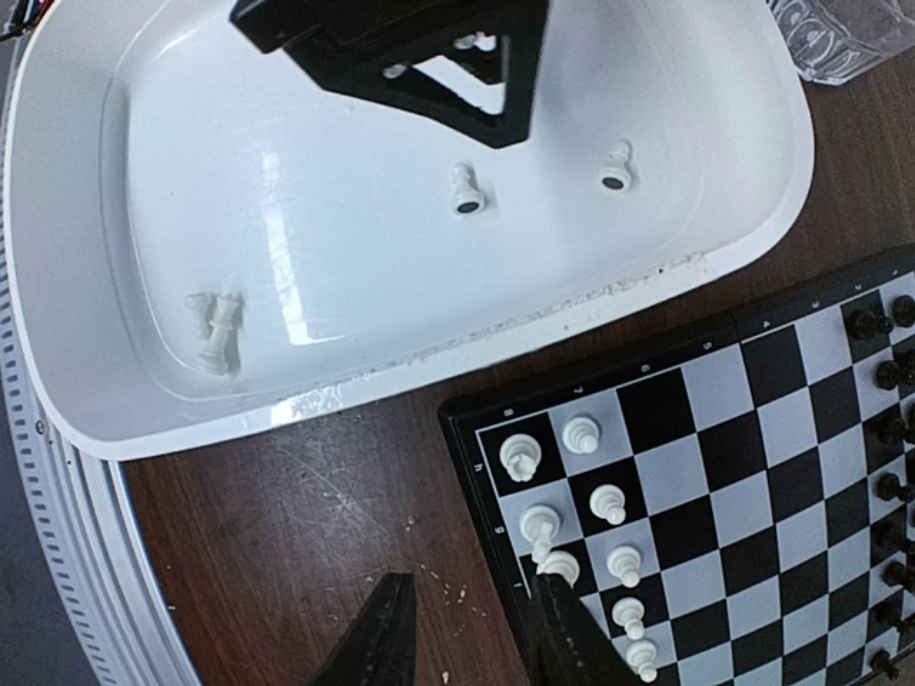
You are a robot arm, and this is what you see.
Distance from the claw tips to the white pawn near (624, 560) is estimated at 13.3 centimeters.
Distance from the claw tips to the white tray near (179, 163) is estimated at 26.9 centimeters.
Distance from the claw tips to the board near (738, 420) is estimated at 16.5 centimeters.
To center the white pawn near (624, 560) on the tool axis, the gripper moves 7.0 centimeters right and 8.3 centimeters down.
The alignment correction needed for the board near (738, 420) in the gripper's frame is 12.5 centimeters right and 2.7 centimeters down.
